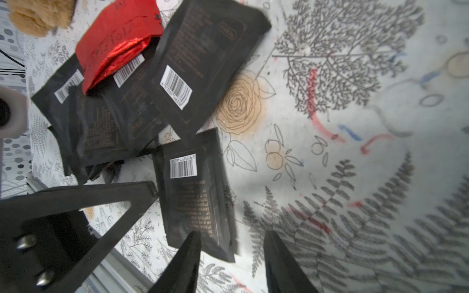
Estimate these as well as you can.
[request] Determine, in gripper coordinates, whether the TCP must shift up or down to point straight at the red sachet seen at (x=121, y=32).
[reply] In gripper coordinates, pointing straight at the red sachet seen at (x=121, y=32) requires the gripper to move up.
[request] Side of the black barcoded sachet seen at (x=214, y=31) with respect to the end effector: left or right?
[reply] left
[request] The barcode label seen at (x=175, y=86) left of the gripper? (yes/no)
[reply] Yes.
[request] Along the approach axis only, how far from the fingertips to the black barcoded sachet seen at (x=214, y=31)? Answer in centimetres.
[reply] Approx. 6.5 cm.
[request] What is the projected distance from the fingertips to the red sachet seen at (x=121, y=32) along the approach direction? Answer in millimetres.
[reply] Close to 97 mm.
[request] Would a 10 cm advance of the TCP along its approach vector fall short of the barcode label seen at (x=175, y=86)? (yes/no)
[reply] No.
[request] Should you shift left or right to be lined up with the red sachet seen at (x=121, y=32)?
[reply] That's left.
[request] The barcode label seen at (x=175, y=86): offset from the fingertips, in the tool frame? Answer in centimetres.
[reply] Move the gripper 4.5 cm left, 7.0 cm up and 6.9 cm forward.
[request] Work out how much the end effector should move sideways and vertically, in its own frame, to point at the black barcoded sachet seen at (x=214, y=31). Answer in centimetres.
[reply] You'd move 1.3 cm left and 10.3 cm up.
